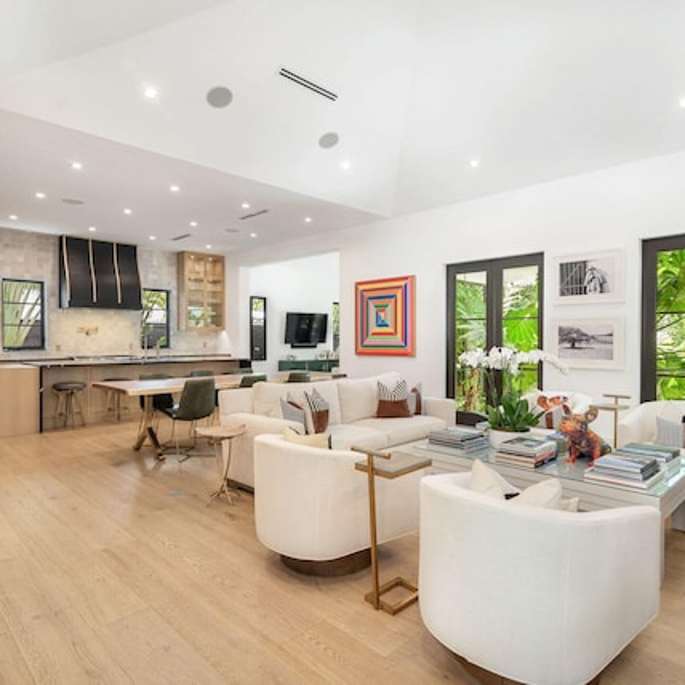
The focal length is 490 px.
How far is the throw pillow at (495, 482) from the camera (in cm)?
200.6
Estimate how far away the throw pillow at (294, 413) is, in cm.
432.8
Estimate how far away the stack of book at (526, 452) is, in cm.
296.9
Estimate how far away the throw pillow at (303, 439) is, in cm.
291.8
